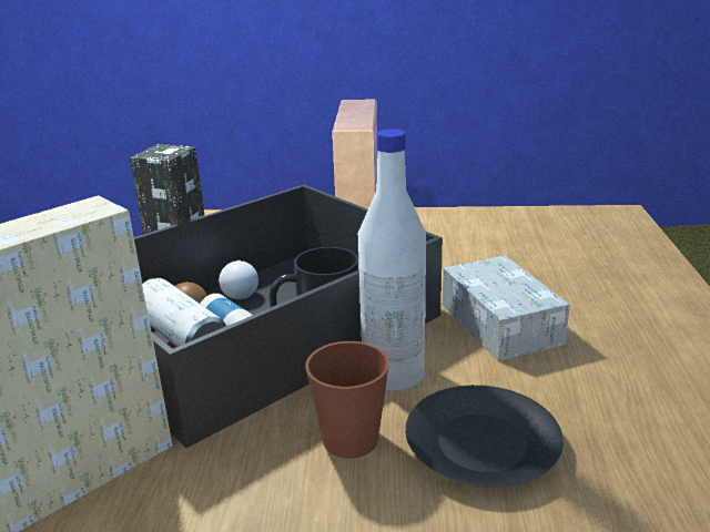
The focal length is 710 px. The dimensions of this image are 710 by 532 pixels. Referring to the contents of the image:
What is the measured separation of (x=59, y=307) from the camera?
2.050 ft

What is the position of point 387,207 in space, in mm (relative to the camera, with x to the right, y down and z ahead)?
(35, -62, 759)

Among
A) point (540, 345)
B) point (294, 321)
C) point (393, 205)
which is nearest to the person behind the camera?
point (393, 205)

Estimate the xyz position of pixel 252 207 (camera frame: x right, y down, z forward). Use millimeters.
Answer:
(-156, -89, 1084)

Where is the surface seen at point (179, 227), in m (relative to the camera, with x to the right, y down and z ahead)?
(-0.250, -0.054, 1.010)

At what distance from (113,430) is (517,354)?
0.485 m

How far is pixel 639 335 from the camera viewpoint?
93.3 cm

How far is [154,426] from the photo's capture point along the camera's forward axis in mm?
739

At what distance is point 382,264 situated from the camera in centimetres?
77.1

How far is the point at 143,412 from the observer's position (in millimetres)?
724

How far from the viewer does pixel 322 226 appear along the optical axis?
113.3 cm

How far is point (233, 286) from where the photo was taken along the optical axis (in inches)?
40.02

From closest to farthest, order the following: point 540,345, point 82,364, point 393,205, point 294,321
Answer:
1. point 82,364
2. point 393,205
3. point 294,321
4. point 540,345

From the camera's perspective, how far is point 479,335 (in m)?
0.924

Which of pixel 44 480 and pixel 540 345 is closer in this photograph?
pixel 44 480

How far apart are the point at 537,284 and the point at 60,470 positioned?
0.609m

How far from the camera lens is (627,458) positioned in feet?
2.381

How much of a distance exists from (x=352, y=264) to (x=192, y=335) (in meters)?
0.263

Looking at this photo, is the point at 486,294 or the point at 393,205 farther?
the point at 486,294

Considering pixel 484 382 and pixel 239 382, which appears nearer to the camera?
pixel 239 382

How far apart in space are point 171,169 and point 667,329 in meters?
0.713

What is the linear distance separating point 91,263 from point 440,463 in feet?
1.264

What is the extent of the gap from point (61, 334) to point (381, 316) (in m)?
0.335
